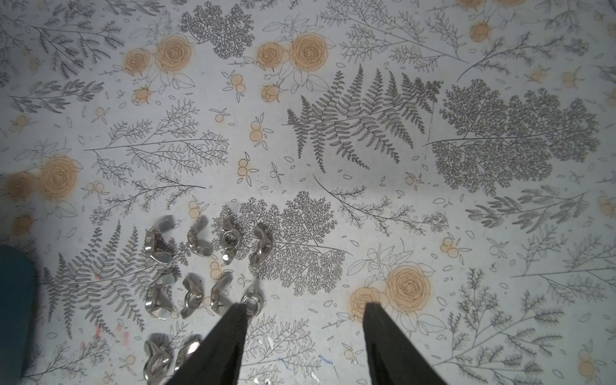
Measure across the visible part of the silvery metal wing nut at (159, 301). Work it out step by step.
Physical size ≈ 3.6 cm
Edge pixels: (158, 317), (161, 276)
Size in the image = √((161 - 158)² + (317 - 276)²) = 41 px
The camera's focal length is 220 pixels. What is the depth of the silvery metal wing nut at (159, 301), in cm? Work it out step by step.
Depth = focal length × physical size / size in the image = 220 × 3.6 / 41 = 19.3 cm
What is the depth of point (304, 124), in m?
0.22
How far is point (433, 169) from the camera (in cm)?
20.5
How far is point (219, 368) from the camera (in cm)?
6.7
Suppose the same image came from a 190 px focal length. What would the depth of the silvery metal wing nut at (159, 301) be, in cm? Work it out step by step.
Depth = focal length × physical size / size in the image = 190 × 3.6 / 41 = 16.7 cm
